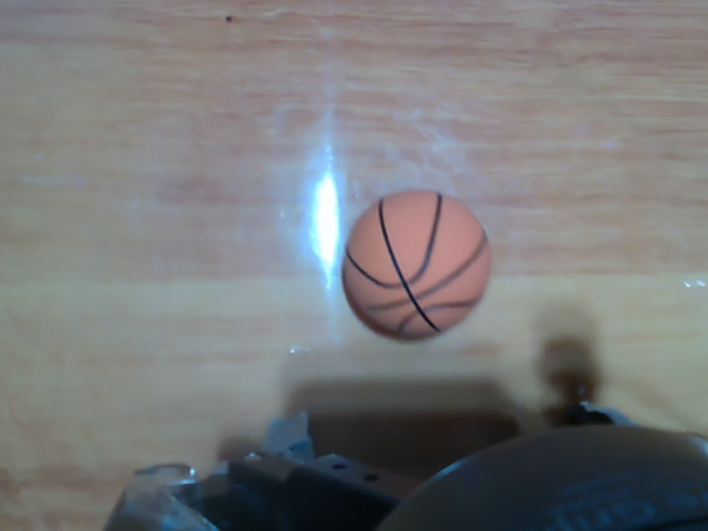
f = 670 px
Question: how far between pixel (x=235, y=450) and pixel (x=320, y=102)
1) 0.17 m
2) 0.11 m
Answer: 1

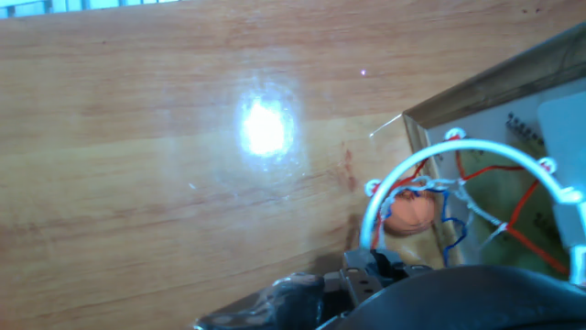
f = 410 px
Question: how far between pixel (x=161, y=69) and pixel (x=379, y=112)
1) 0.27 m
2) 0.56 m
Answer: 1

